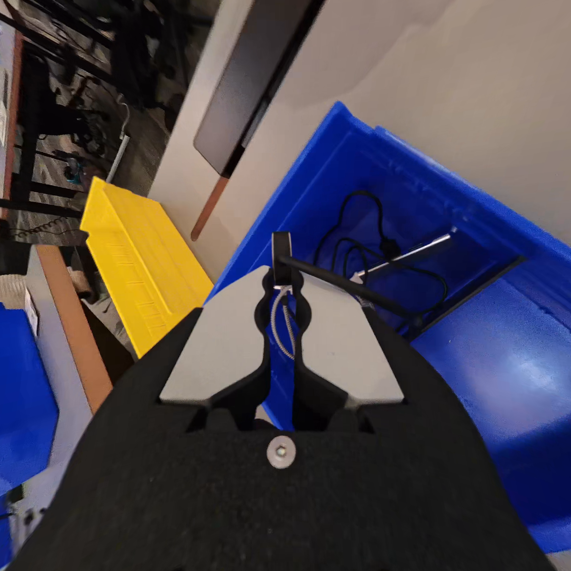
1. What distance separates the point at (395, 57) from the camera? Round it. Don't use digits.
nine inches
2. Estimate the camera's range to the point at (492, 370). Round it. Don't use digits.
eight inches
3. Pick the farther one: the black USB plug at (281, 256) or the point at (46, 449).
the point at (46, 449)
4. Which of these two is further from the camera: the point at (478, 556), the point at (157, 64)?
the point at (157, 64)
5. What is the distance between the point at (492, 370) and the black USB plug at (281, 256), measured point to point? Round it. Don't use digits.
eight inches
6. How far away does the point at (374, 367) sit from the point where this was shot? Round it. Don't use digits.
three inches
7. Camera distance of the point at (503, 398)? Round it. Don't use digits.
eight inches
